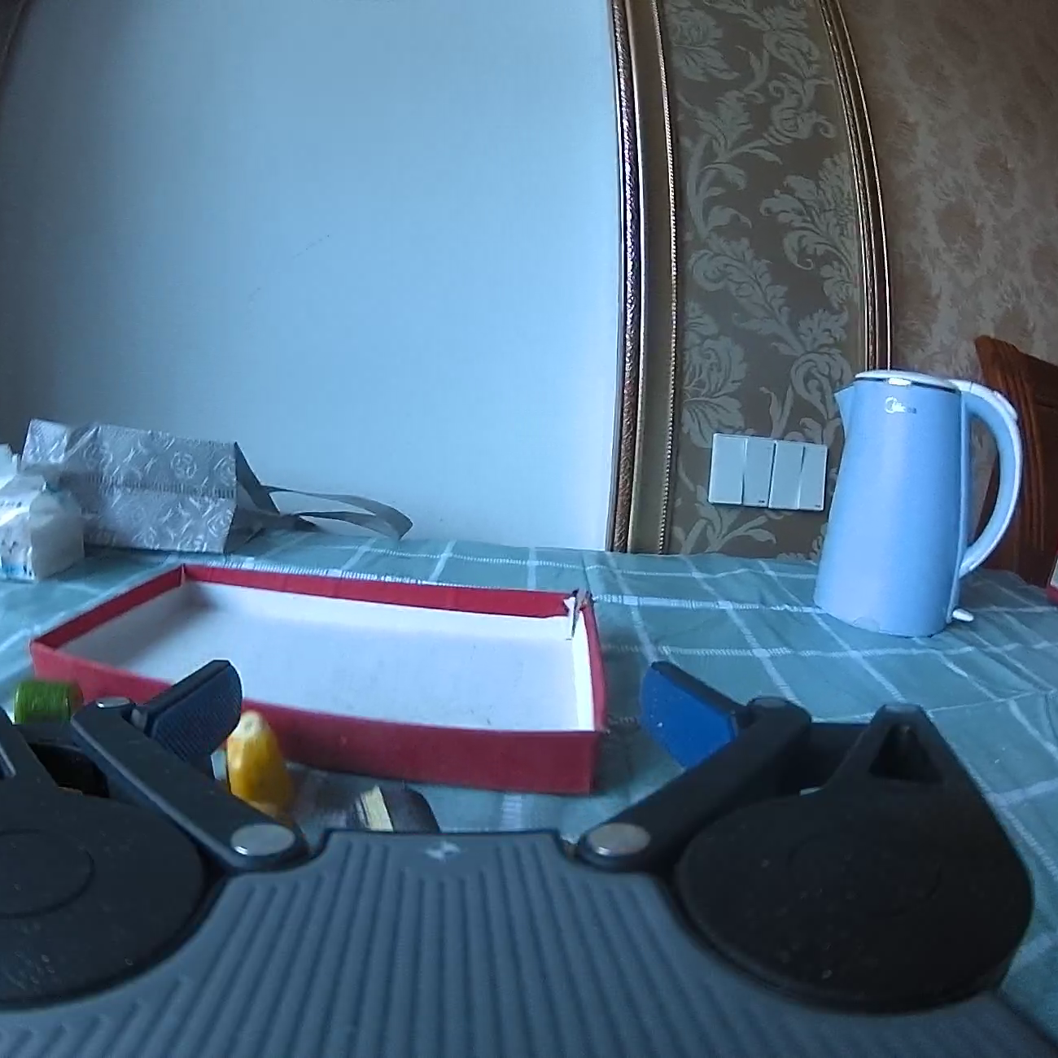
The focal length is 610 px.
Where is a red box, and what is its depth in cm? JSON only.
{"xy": [373, 677], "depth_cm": 36.3}
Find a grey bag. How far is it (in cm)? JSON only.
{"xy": [152, 490], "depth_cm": 59.7}
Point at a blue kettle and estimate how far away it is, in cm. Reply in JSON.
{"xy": [898, 553], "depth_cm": 42.4}
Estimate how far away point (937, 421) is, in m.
0.395
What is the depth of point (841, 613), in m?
0.465
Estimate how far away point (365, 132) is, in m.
0.786
